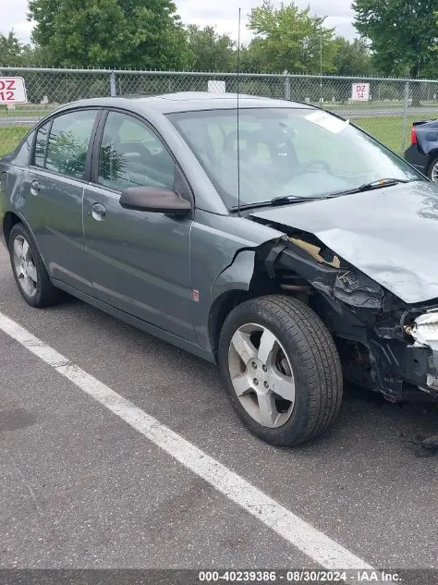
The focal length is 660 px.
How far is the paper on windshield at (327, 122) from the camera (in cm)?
432.0
